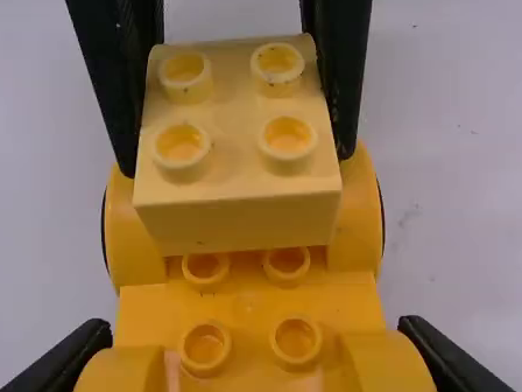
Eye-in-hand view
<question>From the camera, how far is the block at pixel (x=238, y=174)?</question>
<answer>7.3 cm</answer>
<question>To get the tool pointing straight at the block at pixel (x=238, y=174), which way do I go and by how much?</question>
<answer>left: 0.4 cm / up: 4.1 cm</answer>
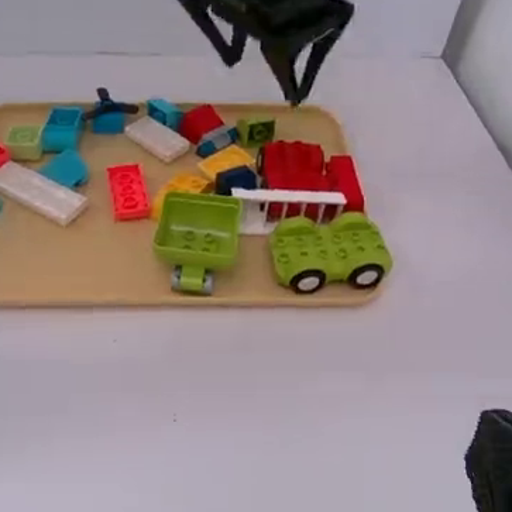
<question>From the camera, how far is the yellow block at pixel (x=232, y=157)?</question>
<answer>52.6 cm</answer>
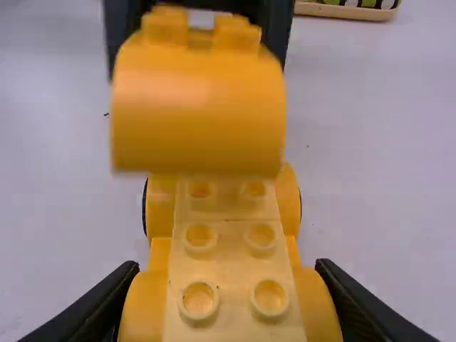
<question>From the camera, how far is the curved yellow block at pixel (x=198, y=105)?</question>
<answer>5.5 cm</answer>
